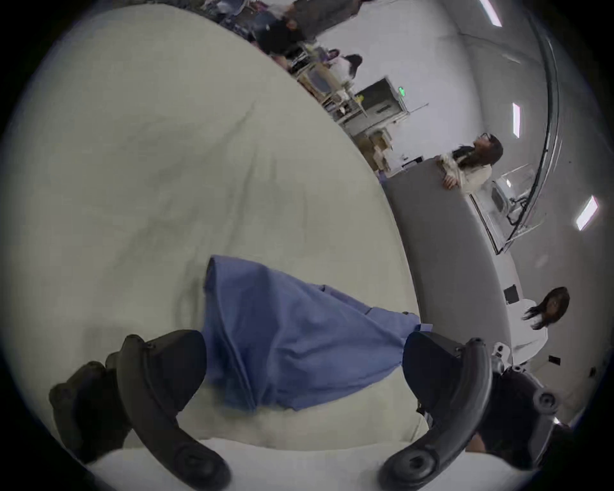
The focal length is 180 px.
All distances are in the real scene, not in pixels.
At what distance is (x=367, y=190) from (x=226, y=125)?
0.713 meters

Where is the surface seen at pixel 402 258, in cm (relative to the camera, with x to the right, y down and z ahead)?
(53.2, 6.9, 92.1)

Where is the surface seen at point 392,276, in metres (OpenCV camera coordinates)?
(0.317, 0.113, 0.624)

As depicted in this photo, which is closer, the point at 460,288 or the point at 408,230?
the point at 460,288

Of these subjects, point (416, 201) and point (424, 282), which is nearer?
point (424, 282)

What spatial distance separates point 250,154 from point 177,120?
4.68 inches

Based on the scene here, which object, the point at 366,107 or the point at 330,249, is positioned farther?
the point at 366,107

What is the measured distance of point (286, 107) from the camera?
426 millimetres

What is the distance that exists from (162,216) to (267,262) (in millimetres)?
121

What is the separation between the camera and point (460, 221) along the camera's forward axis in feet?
2.610

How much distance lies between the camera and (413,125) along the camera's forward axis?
4779 millimetres

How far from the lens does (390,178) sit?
1253mm

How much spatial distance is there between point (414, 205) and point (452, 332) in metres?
0.805

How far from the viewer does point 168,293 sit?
110 mm

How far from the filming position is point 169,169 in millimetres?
136

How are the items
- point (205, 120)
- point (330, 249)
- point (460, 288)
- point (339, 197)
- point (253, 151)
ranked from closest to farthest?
point (205, 120) → point (253, 151) → point (330, 249) → point (339, 197) → point (460, 288)

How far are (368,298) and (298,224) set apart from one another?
9.73 inches

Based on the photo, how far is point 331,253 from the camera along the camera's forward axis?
32.4 centimetres

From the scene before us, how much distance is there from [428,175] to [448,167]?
16.9 centimetres

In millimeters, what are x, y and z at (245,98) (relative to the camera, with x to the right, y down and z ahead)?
(-128, -310, 282)

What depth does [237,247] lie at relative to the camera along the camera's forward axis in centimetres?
17.7

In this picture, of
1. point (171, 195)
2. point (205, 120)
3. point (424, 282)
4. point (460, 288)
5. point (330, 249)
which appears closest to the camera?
point (171, 195)

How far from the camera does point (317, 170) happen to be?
413 millimetres
